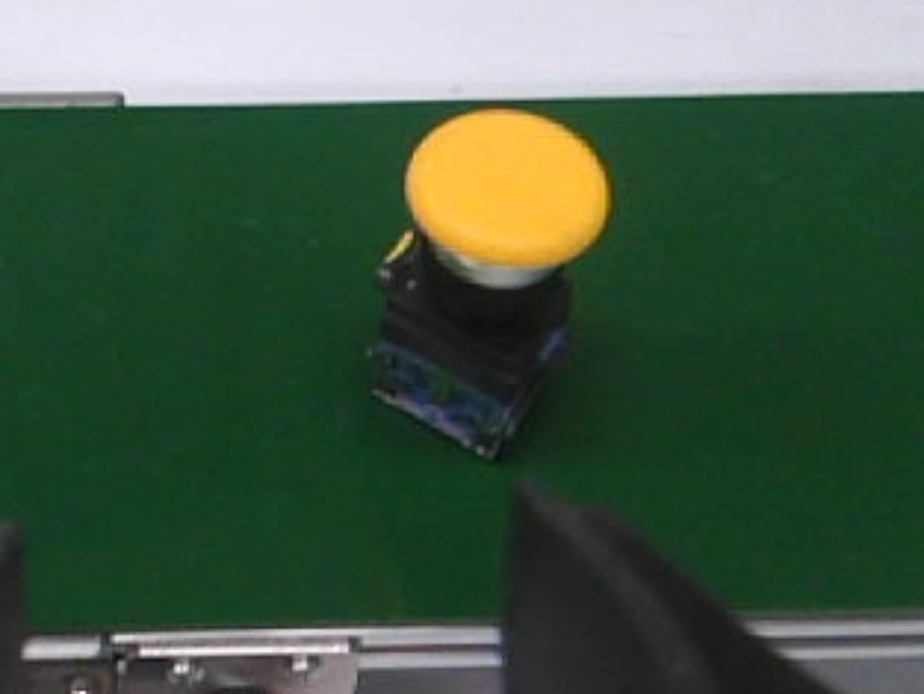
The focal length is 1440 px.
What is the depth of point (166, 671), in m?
0.302
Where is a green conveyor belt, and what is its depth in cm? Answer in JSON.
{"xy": [881, 373], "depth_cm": 33.9}
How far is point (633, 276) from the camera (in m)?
0.355
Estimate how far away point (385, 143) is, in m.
0.380
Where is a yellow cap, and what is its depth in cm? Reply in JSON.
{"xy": [506, 187], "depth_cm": 27.1}
